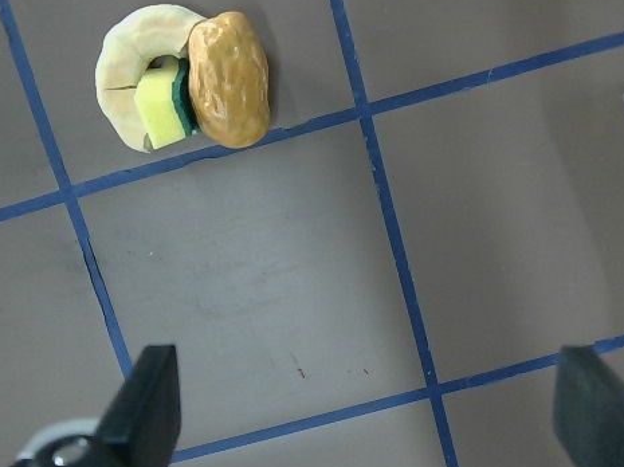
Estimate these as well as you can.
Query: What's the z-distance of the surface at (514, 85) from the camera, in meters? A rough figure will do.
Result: It's about 0.47 meters away.
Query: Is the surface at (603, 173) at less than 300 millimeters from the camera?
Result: no
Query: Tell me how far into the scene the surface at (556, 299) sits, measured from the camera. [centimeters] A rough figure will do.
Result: It's 49 centimeters away.
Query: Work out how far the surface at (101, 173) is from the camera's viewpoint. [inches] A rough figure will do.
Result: I'd say 19 inches.
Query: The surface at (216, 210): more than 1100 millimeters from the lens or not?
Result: no
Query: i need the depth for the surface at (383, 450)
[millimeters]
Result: Close to 504 millimeters.
